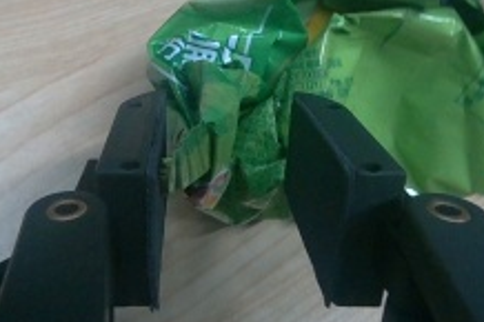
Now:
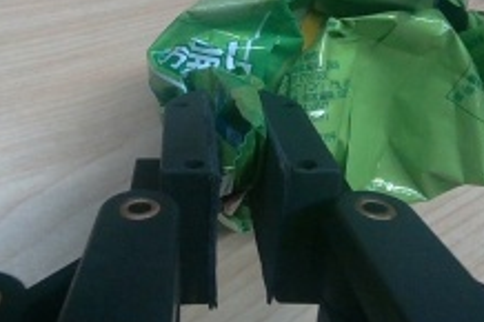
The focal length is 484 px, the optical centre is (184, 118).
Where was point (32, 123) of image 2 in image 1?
out of view
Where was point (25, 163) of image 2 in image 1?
out of view
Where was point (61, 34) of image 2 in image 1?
out of view
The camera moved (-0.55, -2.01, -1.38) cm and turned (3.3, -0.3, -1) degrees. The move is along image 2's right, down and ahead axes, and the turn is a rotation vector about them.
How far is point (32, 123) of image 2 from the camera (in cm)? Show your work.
Same point in image 1: out of view, so can't triangulate
Estimated depth ≈ 17.6 cm
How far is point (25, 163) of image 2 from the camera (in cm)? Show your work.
Same point in image 1: out of view, so can't triangulate
Estimated depth ≈ 16.6 cm
